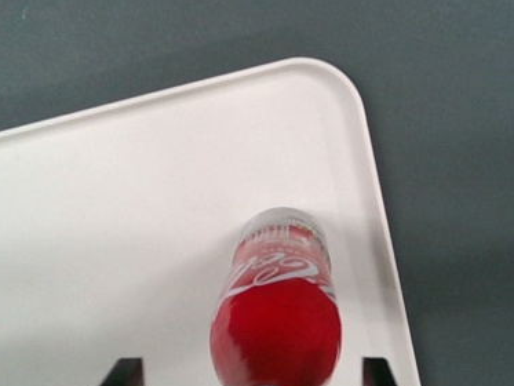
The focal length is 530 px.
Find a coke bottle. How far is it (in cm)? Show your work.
Position in the image: (274, 342)
Opposite edges: (214, 366), (335, 366)
Size in the image = 335 - 214 = 121 px
True size ≈ 4.0 cm
Distance from the camera = focal length × true size / size in the image = 530 × 4.0 / 121 = 17.5 cm
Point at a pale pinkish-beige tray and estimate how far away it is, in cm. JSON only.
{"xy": [39, 239], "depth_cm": 31.0}
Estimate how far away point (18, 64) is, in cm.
29.2
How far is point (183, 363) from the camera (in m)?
0.324
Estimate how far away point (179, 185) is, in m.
0.303
